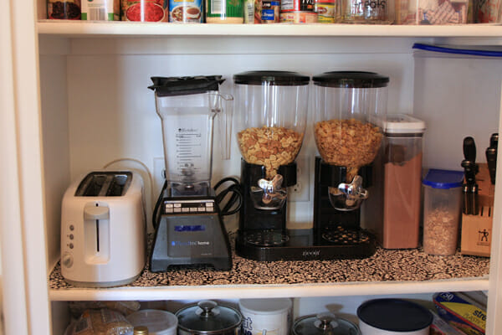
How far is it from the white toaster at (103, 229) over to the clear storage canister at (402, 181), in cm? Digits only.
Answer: 62.6
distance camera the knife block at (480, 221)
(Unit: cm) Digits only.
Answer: 176.7
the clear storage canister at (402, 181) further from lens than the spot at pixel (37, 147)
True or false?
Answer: True.
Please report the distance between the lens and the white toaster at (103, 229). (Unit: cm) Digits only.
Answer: 166.8
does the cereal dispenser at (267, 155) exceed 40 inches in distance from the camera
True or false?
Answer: True.
